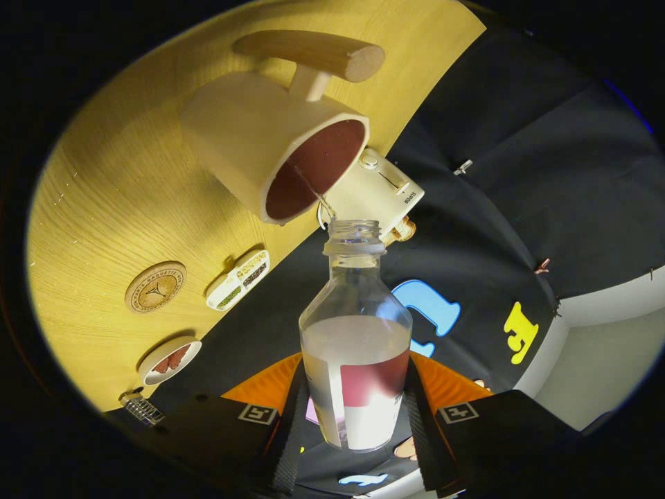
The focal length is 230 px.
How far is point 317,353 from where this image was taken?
0.098m

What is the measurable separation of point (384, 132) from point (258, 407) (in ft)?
1.781

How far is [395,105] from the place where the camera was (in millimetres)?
354

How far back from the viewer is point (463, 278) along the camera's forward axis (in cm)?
79.4

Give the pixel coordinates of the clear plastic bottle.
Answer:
(355, 346)

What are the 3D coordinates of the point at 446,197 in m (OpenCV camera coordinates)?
(0.508, -0.276, 0.912)

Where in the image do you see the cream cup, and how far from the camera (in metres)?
(275, 145), 0.070 metres

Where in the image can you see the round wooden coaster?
[154,287]

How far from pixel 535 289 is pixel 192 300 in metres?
1.458

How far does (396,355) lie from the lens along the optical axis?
3.67 inches

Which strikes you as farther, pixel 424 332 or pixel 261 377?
pixel 424 332

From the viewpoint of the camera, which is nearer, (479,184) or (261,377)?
(261,377)

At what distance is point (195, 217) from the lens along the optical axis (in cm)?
19.8

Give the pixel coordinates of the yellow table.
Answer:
(112, 187)

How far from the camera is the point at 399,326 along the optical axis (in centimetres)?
9.7

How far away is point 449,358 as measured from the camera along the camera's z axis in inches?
26.51

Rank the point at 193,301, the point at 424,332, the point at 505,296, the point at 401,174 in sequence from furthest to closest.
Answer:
the point at 505,296 → the point at 424,332 → the point at 401,174 → the point at 193,301

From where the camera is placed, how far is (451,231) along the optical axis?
85.7 cm

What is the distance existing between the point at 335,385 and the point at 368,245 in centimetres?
8.1

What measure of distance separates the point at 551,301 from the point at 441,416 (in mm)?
1560

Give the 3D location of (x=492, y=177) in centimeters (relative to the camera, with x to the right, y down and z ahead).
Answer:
(69.6, -38.3, 78.2)
